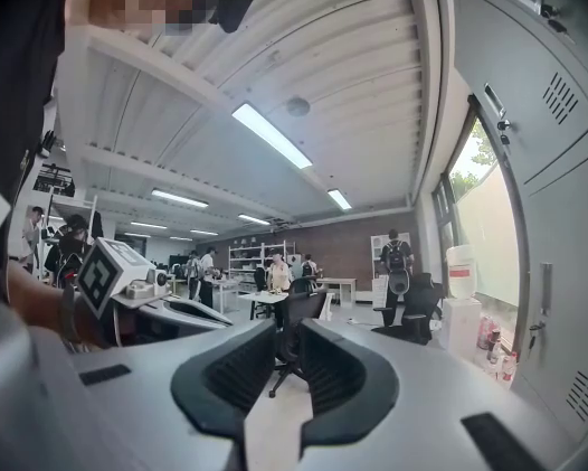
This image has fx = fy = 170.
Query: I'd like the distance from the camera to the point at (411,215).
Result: 384.6 centimetres or so.
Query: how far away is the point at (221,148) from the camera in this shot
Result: Depth: 218.1 centimetres.
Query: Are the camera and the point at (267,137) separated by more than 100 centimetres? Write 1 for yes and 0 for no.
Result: 1
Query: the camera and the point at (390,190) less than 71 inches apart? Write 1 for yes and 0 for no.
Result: 0
